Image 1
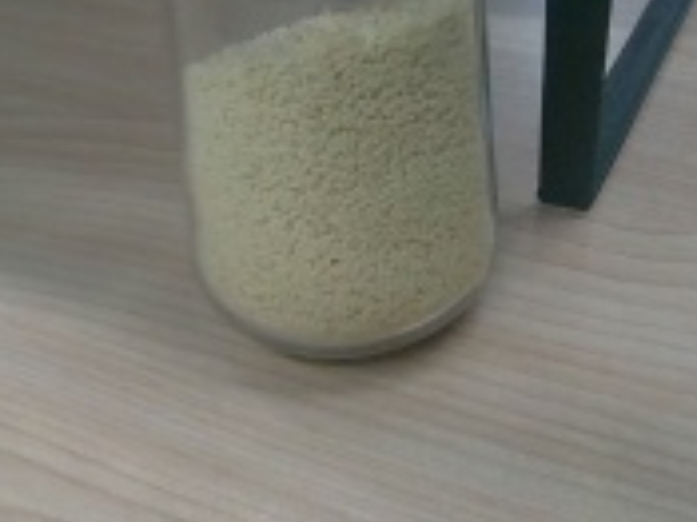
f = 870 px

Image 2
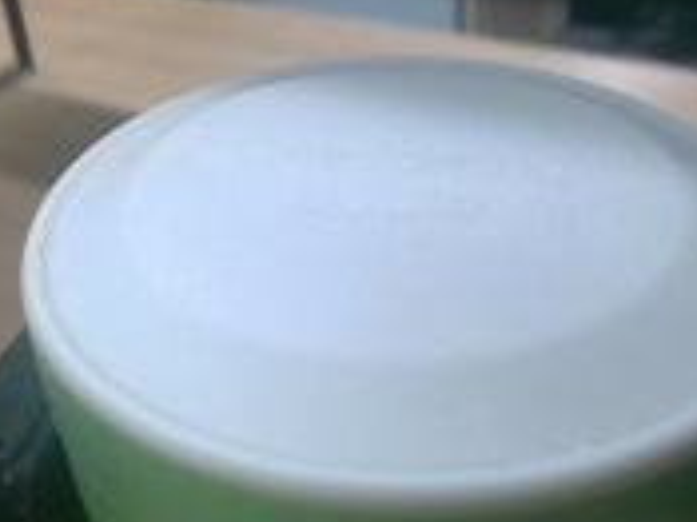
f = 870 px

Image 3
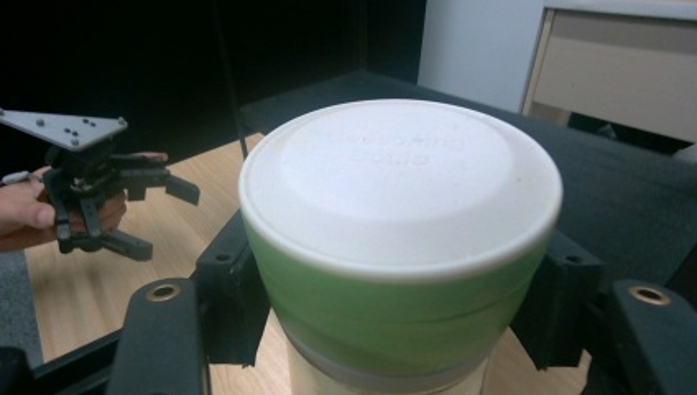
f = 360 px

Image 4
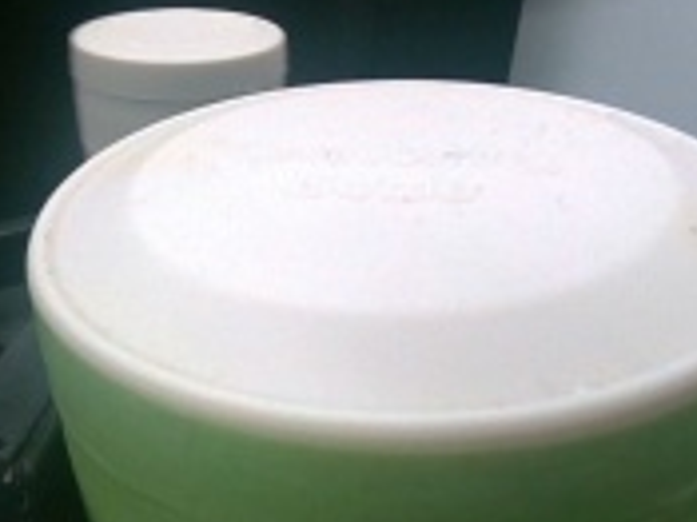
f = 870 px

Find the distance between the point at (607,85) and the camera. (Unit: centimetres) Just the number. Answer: 154.2
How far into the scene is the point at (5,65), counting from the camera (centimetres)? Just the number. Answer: 129.6
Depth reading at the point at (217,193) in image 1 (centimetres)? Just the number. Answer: 16.0
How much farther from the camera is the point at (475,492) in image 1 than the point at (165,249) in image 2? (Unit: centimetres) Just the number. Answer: 9.2
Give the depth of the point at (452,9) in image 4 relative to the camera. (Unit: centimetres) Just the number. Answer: 130.2
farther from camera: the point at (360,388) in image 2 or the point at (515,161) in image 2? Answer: point at (515,161) in image 2
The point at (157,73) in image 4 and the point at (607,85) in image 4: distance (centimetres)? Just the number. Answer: 146.0
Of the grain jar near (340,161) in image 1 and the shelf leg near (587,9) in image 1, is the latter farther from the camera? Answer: yes
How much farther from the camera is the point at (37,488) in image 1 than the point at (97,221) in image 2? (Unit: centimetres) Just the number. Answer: 9.4
